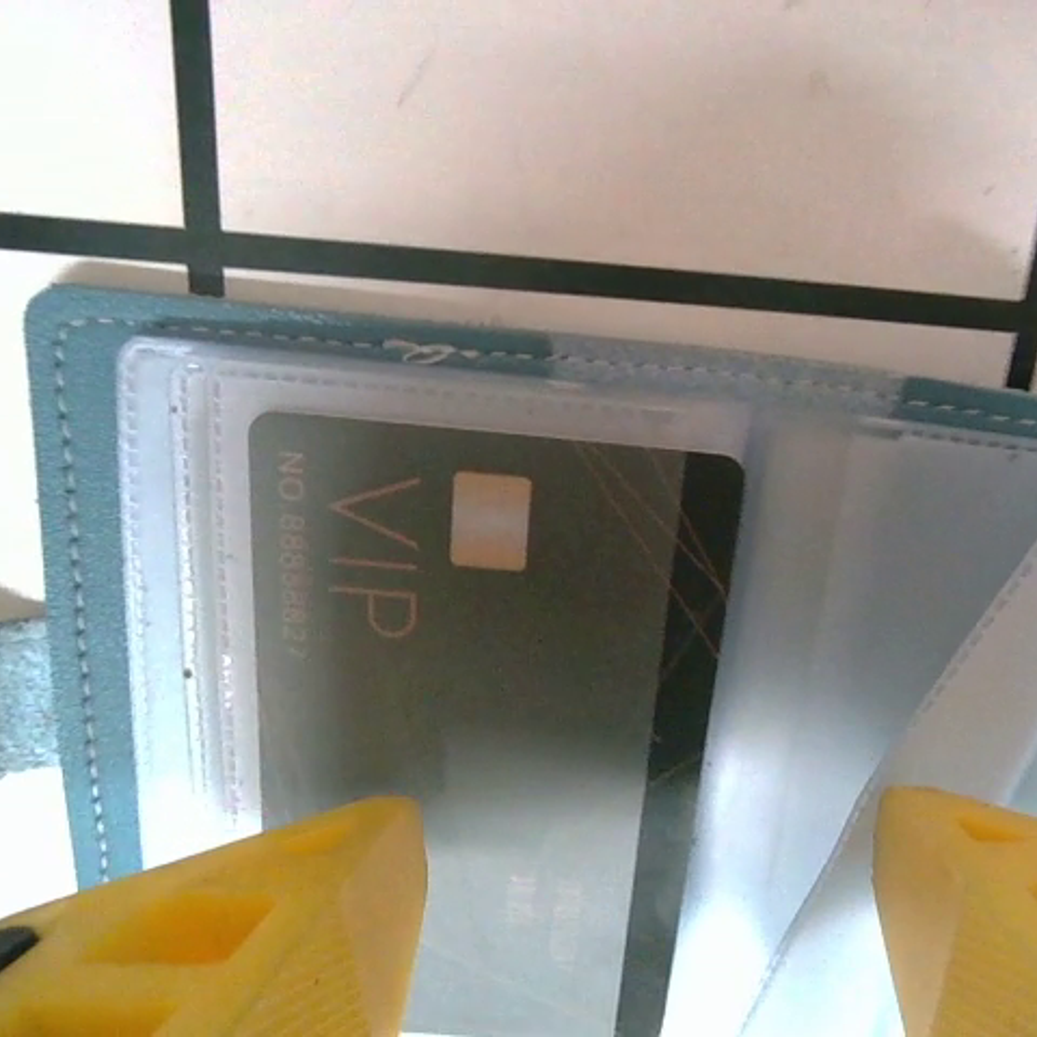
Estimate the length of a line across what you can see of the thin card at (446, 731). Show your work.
True size ≈ 5.5 cm
Edges: (259, 713), (700, 756)
Apparent size = sqrt((700 - 259)^2 + (756 - 713)^2) = 443 px
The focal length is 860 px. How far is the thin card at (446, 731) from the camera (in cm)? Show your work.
Distance = focal length * true size / apparent size = 860 * 5.5 / 443 = 10.7 cm
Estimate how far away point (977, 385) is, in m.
0.11
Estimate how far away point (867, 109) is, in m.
0.10
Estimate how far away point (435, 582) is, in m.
0.10
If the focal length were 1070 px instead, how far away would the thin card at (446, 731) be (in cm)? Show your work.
Distance = focal length * true size / apparent size = 1070 * 5.5 / 443 = 13.3 cm
